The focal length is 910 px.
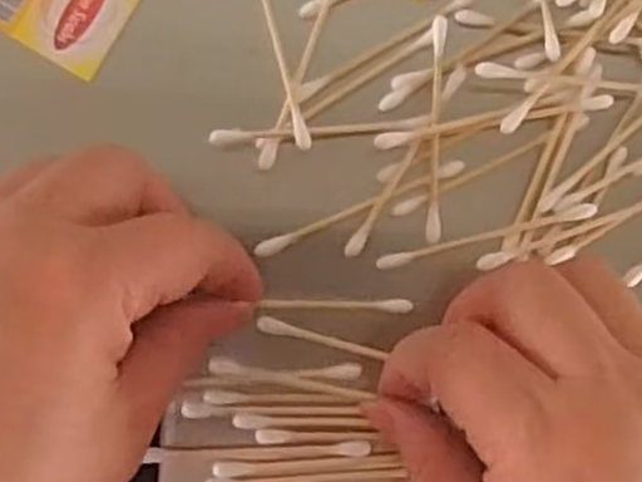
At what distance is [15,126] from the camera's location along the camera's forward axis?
0.291m

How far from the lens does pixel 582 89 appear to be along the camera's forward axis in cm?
29.1

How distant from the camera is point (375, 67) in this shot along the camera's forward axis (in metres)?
0.293

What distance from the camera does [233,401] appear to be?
287 millimetres

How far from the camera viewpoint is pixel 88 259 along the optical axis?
8.62 inches

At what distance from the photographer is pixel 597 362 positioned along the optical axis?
235 mm

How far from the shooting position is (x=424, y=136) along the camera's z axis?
0.943 feet

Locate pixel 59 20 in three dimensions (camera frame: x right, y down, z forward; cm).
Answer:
(-8.2, -7.0, 29.0)

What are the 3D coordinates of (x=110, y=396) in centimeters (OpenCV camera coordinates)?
(-5.0, 3.7, 22.2)

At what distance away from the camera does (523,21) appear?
294mm

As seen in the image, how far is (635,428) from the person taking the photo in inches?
8.98
